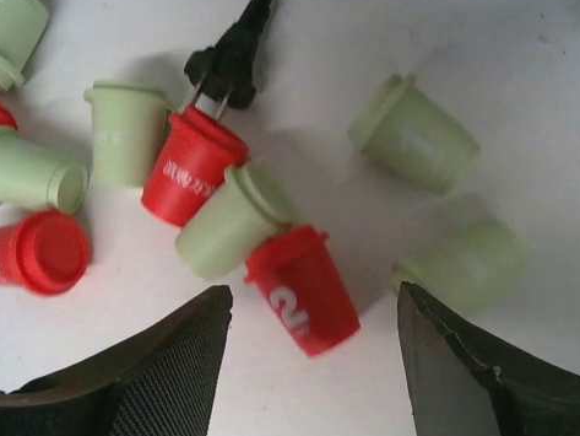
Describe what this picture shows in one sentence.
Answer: Red and pale green capsule-like containers lie scattered on a whitish surface near a black plug with metal prongs, with two dark gripper fingers at the bottom of the view.
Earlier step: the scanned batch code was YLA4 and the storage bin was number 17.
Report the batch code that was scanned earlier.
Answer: The scanned batch code was YLA4.
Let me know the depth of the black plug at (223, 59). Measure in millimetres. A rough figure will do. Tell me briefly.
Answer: About 201 mm.
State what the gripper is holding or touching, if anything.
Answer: The gripper does not appear to be holding anything; its fingers are open.
